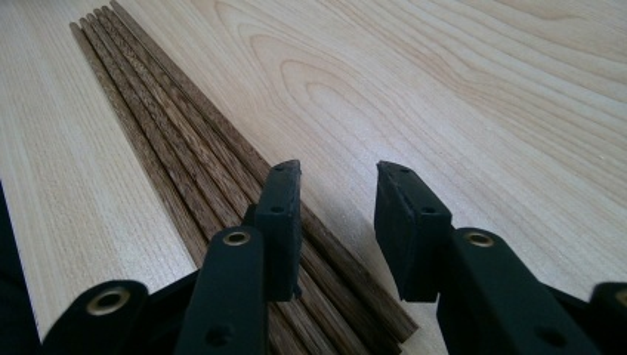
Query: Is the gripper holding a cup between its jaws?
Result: No, there's no cup there.
Query: how far away is the chopsticks at (x=158, y=139) from the camera in this shot
Measure in inches.
Result: 5.7
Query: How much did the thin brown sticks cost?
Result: Can't tell from the photo.
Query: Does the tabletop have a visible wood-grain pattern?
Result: Yes, the tabletop shows a wood-grain pattern.
Query: Work out how far the point at (x=107, y=22) is from the camera's viewpoint. Measure in inches.
Result: 7.8
